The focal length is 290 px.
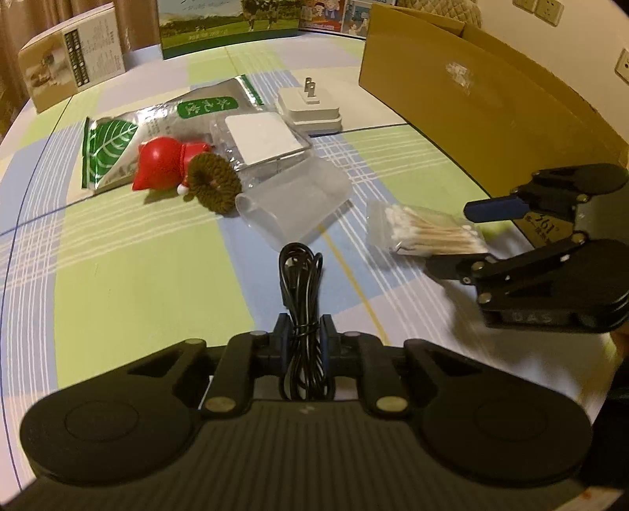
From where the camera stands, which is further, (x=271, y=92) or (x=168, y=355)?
(x=271, y=92)

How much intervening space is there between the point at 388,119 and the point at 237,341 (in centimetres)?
31.9

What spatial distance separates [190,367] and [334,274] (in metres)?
0.133

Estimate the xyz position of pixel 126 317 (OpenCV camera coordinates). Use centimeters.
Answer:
(-11.9, 4.3, 16.3)

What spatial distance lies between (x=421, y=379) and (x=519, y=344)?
0.167 m

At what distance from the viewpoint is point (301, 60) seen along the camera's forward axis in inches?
15.73

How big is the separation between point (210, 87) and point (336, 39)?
0.393 meters

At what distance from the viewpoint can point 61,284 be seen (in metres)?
0.167

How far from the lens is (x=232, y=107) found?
0.256 m

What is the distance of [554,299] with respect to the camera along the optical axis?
0.092 m

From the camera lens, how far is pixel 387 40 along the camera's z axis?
277 mm

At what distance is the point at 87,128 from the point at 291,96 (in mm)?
215

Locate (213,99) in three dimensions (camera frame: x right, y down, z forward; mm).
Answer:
(-92, -147, 247)

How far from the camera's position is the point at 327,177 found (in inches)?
8.50

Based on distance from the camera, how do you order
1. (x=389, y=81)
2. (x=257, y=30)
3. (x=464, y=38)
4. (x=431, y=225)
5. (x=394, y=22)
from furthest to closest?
(x=257, y=30)
(x=464, y=38)
(x=389, y=81)
(x=394, y=22)
(x=431, y=225)

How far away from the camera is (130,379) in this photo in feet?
0.203

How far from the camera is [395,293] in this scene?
194mm

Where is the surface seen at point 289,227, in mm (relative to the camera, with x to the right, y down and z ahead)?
(-12, -16, 191)

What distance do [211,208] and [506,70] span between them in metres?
0.277

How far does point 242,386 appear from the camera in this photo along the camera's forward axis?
0.068 m

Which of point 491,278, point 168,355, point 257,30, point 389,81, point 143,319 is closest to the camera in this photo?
point 168,355

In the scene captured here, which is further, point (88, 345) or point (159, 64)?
point (159, 64)

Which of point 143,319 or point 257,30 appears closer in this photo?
point 143,319
